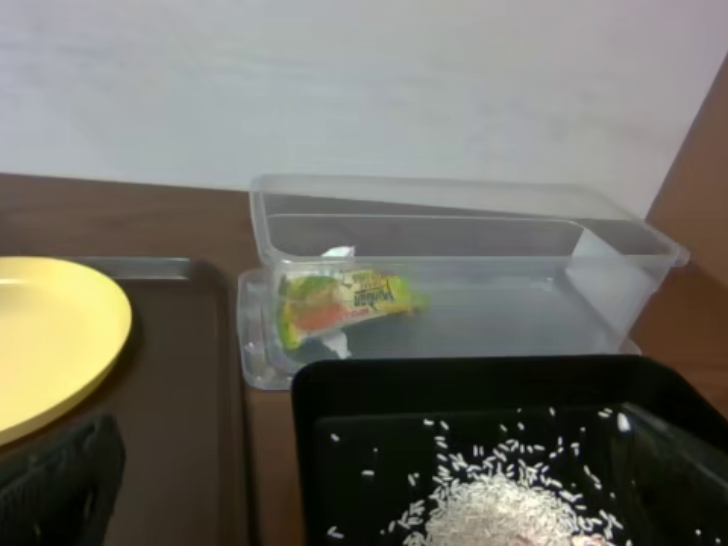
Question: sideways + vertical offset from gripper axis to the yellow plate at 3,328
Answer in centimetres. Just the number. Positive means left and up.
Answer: (+24.3, -10.4)

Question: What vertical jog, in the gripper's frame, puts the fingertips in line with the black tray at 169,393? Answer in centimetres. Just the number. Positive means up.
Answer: -12.9

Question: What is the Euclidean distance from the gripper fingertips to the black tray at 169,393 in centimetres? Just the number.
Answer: 25.0

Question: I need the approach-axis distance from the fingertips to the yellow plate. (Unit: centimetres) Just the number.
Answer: 21.5

